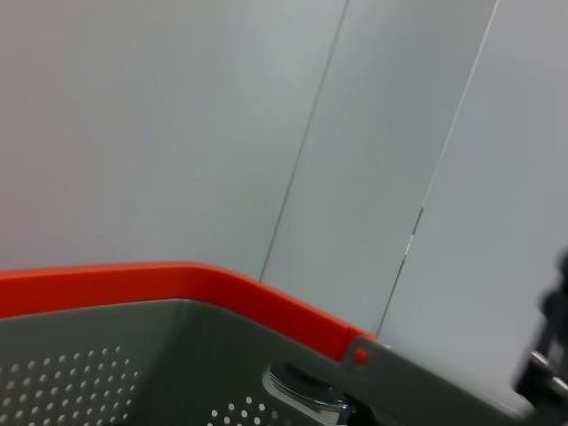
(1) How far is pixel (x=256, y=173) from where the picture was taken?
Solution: about 60.2 centimetres
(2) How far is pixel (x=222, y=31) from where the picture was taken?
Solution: about 49.3 centimetres
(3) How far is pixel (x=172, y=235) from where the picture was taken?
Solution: about 53.6 centimetres
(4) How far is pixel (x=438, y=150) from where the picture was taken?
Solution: about 95.7 centimetres
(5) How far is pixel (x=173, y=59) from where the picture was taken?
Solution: about 46.3 centimetres
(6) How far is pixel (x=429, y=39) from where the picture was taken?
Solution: about 79.1 centimetres
